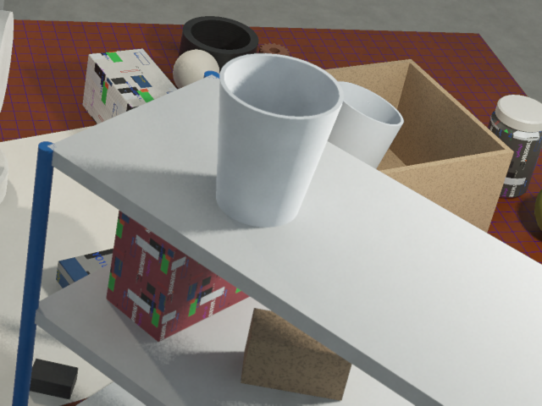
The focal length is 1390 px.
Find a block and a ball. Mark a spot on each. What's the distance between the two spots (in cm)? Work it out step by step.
Block: pixel (53, 378), depth ≈ 122.3 cm
Ball: pixel (193, 67), depth ≈ 166.0 cm
Offset across the image ≈ 33.2 cm
Depth offset = 166.0 - 122.3 = 43.7 cm
Distance = √(offset across the image² + depth offset²) = √(33.2² + 43.7²) = 54.9 cm
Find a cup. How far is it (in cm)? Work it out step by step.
Position in the image: (269, 143)
Edges: (277, 225), (282, 55)
Span in pixels = √((282 - 277)² + (225 - 55)²) = 170 px
Physical span ≈ 11.8 cm
Depth = focal length × physical span / span in pixels = 1390 × 11.8 / 170 = 96.5 cm
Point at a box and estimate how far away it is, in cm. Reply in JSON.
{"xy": [290, 359], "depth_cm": 102.7}
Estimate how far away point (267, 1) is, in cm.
387.6
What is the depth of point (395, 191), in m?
1.023
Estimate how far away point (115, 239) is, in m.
1.061
